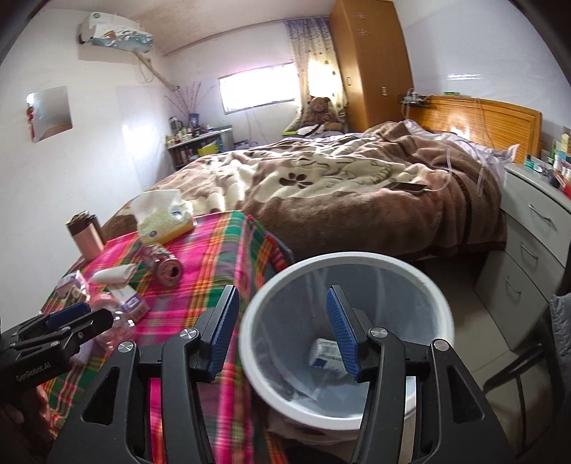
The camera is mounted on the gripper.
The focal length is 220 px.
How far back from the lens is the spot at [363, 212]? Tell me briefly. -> Maybe 564 millimeters.
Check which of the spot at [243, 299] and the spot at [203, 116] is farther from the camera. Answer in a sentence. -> That would be the spot at [203, 116].
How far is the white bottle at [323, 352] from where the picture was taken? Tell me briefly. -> Depth: 284 millimeters.
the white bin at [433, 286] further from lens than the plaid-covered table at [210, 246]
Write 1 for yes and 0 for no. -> 0
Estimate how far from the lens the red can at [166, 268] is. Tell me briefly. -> Estimated at 306 millimeters.
